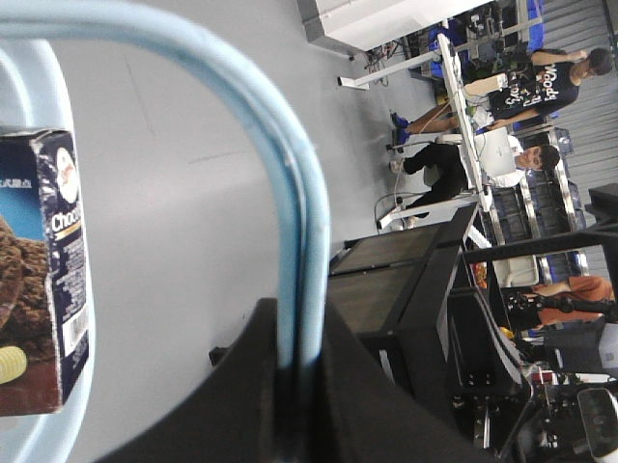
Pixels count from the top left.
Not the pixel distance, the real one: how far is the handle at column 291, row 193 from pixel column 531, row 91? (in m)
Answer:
3.7 meters.
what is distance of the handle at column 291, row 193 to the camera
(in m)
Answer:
0.1 meters.
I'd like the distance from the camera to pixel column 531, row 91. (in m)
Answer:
3.3 meters.
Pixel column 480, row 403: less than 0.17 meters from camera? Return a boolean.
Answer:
False
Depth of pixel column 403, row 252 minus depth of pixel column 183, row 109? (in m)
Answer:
0.5 meters.
